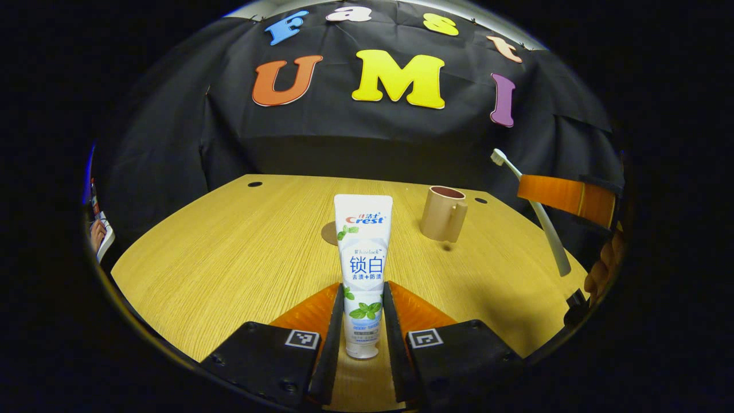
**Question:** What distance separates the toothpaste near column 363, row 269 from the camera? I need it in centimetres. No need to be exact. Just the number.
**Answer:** 12

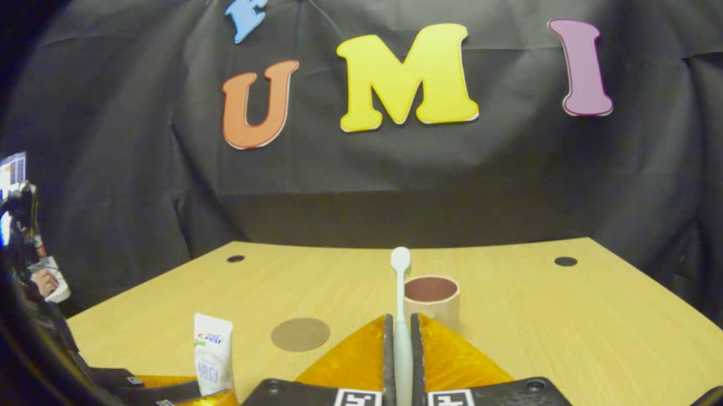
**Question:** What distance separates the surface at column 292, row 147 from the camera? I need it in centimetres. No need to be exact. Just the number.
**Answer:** 78

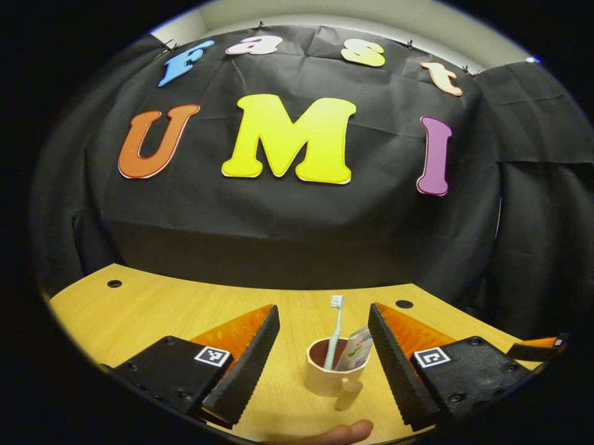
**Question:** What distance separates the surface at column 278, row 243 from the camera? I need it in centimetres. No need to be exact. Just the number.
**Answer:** 49

